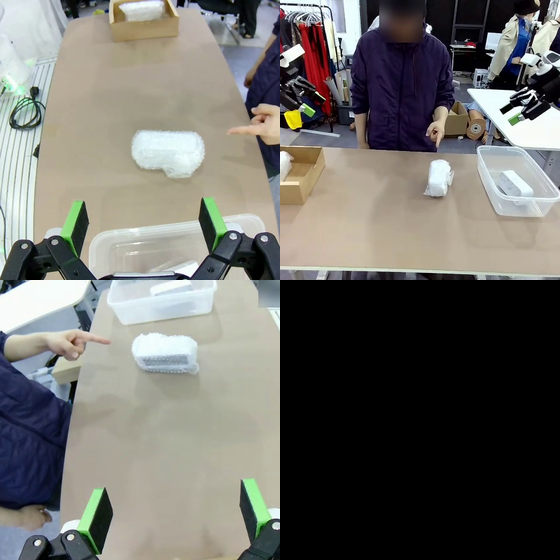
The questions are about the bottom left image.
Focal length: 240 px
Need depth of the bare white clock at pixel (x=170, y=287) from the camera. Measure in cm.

Approximately 66.6 cm.

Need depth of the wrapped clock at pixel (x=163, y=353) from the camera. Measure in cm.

Approximately 53.6 cm.

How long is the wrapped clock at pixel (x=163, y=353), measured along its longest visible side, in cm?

Probably 15.5 cm.

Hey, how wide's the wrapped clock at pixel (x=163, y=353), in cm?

It measures about 9.5 cm.

